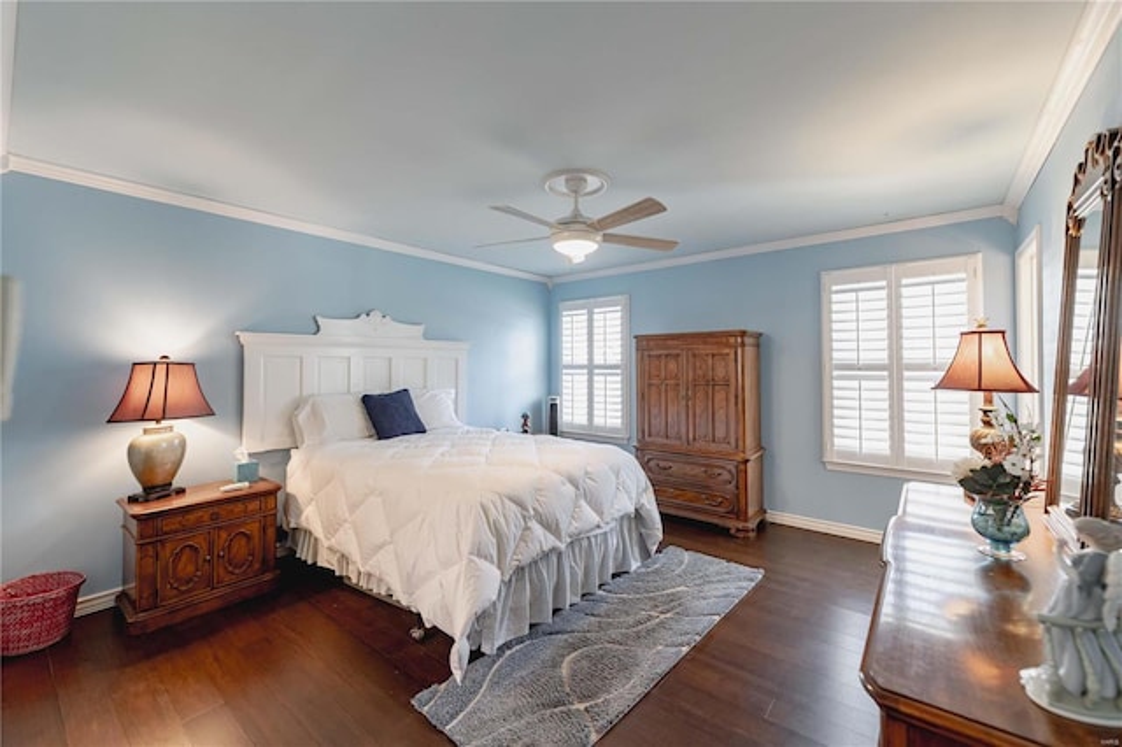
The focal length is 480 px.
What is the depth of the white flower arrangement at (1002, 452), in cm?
149.5
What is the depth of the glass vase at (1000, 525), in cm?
150.1
